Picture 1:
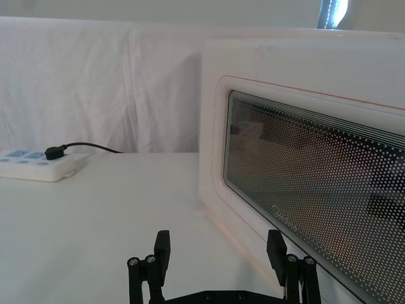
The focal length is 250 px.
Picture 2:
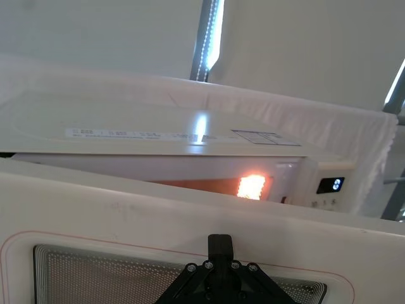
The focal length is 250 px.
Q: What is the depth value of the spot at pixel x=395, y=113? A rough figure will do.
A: About 56 in.
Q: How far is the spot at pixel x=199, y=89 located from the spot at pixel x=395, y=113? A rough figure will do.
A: About 55 in.
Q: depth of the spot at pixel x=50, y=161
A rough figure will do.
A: About 8 in.
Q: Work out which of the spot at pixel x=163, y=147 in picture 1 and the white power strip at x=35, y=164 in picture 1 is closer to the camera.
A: The white power strip at x=35, y=164 in picture 1.
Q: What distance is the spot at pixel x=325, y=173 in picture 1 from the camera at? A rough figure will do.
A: About 8 in.
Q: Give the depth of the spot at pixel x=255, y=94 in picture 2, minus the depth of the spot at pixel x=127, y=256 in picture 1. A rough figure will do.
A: 14 in.
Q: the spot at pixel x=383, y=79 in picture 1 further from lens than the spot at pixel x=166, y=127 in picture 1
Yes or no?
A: No.
